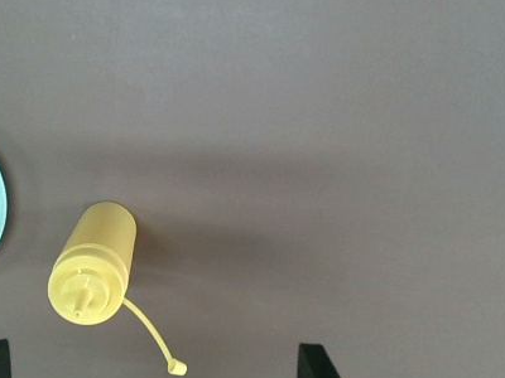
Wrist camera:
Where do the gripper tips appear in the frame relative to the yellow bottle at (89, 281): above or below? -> below
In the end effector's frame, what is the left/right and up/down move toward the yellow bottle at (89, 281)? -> 6.7 centimetres left, 4.8 centimetres down
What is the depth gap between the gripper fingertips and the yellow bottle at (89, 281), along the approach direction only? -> 21.4 centimetres
